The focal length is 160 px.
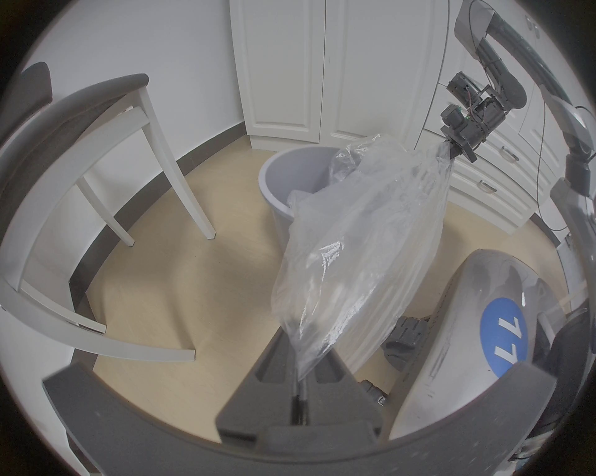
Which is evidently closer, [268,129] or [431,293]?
[431,293]

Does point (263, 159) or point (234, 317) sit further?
point (263, 159)

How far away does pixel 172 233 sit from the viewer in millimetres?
475

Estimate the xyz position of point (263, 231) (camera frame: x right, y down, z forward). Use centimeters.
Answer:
(-10.1, -2.0, 47.5)

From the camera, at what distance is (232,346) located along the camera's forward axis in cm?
29.2

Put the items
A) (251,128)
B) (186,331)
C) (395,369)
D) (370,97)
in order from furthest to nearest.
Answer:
(251,128) → (370,97) → (186,331) → (395,369)

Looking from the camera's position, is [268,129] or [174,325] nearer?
[174,325]

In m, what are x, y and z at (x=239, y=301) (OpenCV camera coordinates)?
(-0.137, 0.150, 0.352)

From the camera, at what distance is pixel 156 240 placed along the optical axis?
459mm

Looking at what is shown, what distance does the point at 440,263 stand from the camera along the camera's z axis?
400mm

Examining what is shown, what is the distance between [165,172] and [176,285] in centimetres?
29.4

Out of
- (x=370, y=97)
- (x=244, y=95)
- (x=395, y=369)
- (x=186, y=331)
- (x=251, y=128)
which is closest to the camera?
(x=395, y=369)

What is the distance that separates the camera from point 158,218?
0.523 metres

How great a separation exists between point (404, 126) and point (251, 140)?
2.443 ft

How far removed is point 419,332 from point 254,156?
0.923 m

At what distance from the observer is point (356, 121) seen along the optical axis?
0.520 m

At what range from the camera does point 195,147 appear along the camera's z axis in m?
0.684

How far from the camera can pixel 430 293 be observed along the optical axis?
348 mm

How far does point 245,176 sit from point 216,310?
549 millimetres

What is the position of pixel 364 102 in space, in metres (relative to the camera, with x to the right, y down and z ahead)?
(0.248, -0.501, 0.451)

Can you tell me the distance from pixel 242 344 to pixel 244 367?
0.163 ft

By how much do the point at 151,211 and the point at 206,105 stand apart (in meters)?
0.604

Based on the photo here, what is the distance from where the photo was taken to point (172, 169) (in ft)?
0.882
